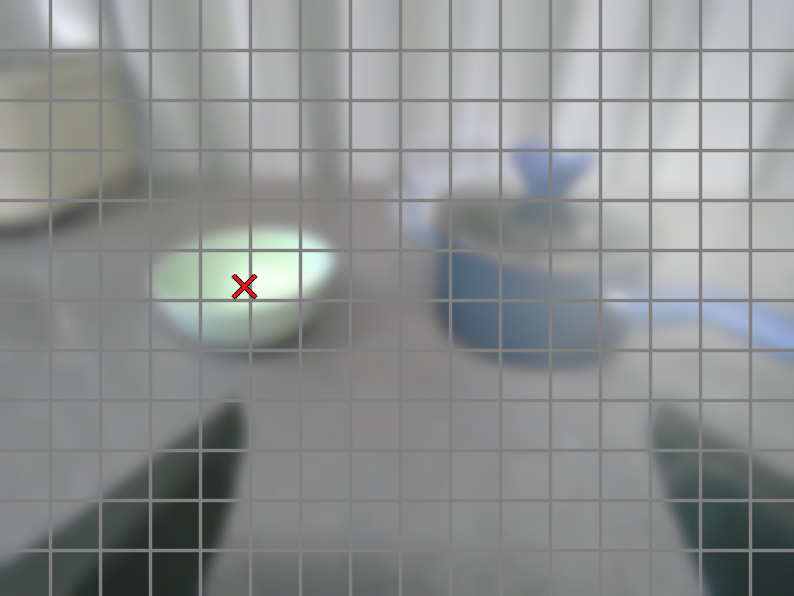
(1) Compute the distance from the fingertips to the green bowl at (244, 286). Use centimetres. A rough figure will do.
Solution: Straight-line range from the fingertips to the green bowl at (244, 286): 36 cm.
